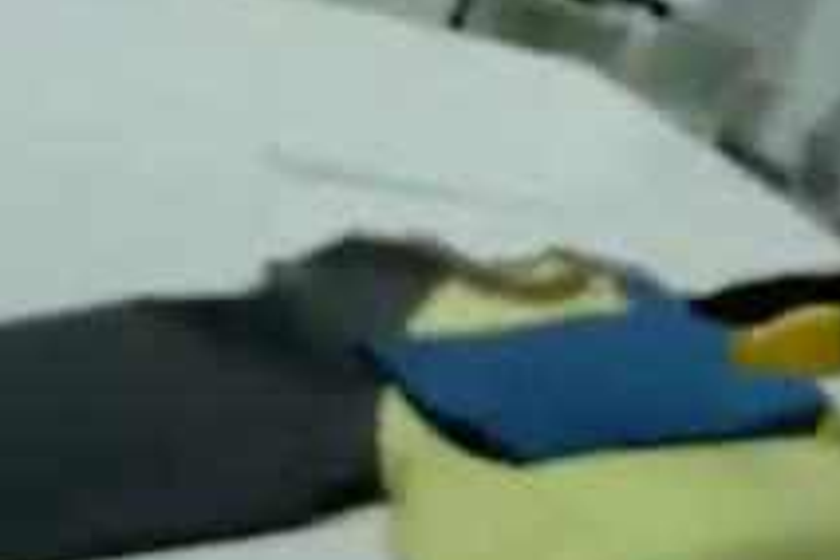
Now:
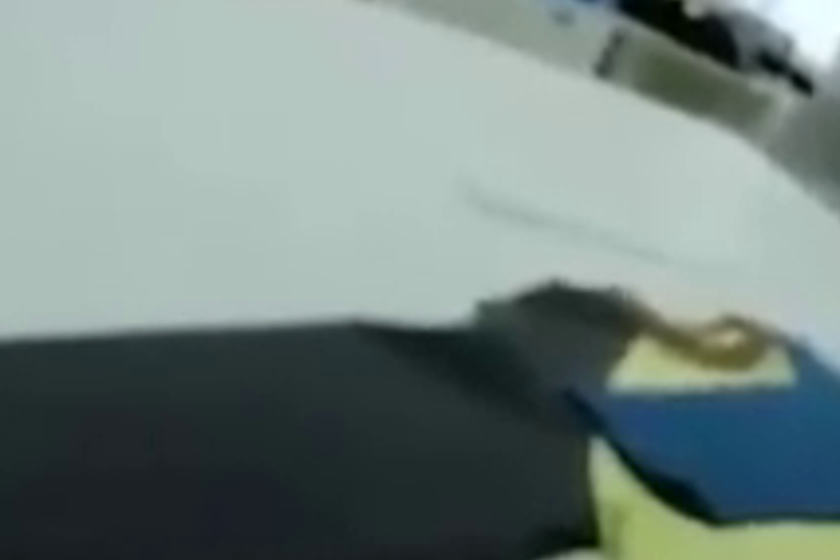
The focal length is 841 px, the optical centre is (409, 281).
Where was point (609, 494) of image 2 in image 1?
[397, 444]
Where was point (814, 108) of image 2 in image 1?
[675, 33]
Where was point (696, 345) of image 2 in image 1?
[508, 282]
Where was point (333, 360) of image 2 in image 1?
[117, 342]
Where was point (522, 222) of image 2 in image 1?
[328, 179]
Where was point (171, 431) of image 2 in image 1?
out of view
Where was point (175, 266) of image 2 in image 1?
out of view
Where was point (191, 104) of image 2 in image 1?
out of view
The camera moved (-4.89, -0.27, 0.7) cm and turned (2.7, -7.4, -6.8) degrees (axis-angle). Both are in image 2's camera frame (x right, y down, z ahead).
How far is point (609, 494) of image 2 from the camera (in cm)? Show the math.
Match in image 1: (397, 444)
Lens distortion: too large to triangulate
Depth ≈ 31.2 cm
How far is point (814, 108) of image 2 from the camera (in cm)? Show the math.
Match in image 1: (675, 33)
Lens distortion: too large to triangulate
Depth ≈ 251.8 cm
